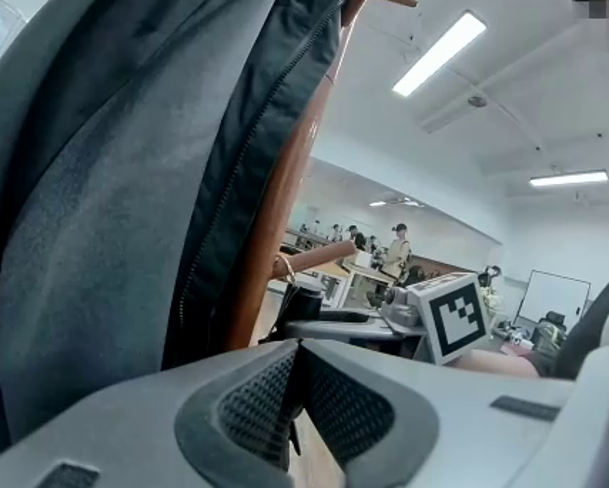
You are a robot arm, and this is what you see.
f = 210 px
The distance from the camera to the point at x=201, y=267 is 15.0 cm.
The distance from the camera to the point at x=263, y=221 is 18.7 cm.
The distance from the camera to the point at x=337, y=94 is 286.1 cm.
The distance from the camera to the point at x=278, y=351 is 9.2 cm.
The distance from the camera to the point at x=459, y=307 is 16.1 cm.
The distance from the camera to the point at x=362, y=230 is 423.0 cm.
